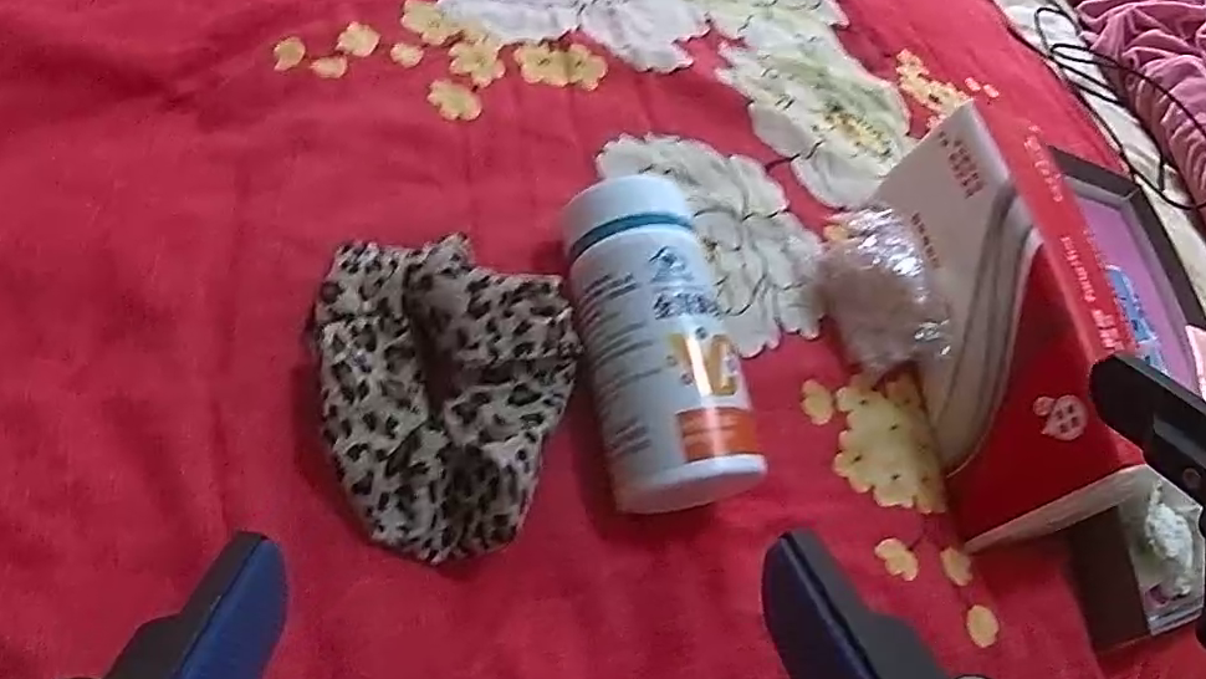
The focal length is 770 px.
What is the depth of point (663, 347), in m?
0.23
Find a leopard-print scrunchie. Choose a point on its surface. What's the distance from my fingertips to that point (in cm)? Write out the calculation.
Where the fingertips would meet: at (528, 537), depth ~ 13.1 cm
Leopard-print scrunchie: at (443, 397), depth ~ 22.9 cm
Forward = object depth - fingertip depth = 22.9 - 13.1 = 9.8 cm
Right of the fingertips ~ -2.6 cm
Down from the fingertips ~ -1.7 cm
Distance = sqrt(forward**2 + right**2 + down**2) = sqrt(9.8**2 + (-2.6)**2 + (-1.7)**2) = 10.3 cm
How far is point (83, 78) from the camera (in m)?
0.27
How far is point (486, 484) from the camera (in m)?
0.21
